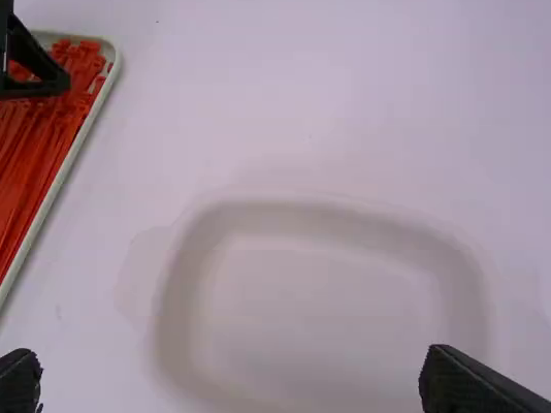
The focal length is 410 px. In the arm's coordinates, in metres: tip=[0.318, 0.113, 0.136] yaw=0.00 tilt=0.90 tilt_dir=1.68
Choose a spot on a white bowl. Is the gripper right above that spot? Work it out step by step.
White bowl: at (312, 300)
Where the gripper would land: (275, 394)
Offset right in the picture ~ 0.027 m
Offset up in the picture ~ 0.056 m
Picture right, in the arm's axes = (cos(yaw), sin(yaw)) = (cos(0.00), sin(0.00)) = (1.000, 0.000)
Picture up, in the arm's axes = (-sin(yaw), cos(yaw)) = (0.000, 1.000)
Move = offset right * picture right + offset up * picture up = 0.027 * (1.000, 0.000) + 0.056 * (0.000, 1.000) = (0.027, 0.056) m
Target = tip + move = (0.318, 0.113) + (0.027, 0.056) = (0.345, 0.169) m
Length of the move = sqrt(0.027**2 + 0.056**2) = 0.062 m
Lined up (within 0.02 m)? 0.062 >= 0.02, so no
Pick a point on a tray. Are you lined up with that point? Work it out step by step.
Tray: at (54, 201)
Where the gripper would land: (275, 394)
Offset right in the picture ~ -0.171 m
Offset up in the picture ~ 0.147 m
Picture right, in the arm's axes = (cos(yaw), sin(yaw)) = (cos(0.00), sin(0.00)) = (1.000, 0.000)
Picture up, in the arm's axes = (-sin(yaw), cos(yaw)) = (0.000, 1.000)
Move = offset right * picture right + offset up * picture up = -0.171 * (1.000, 0.000) + 0.147 * (0.000, 1.000) = (-0.171, 0.147) m
Target = tip + move = (0.318, 0.113) + (-0.171, 0.147) = (0.147, 0.260) m
Length of the move = sqrt((-0.171)**2 + 0.147**2) = 0.225 m
Lined up (within 0.02 m)? 0.225 >= 0.02, so no
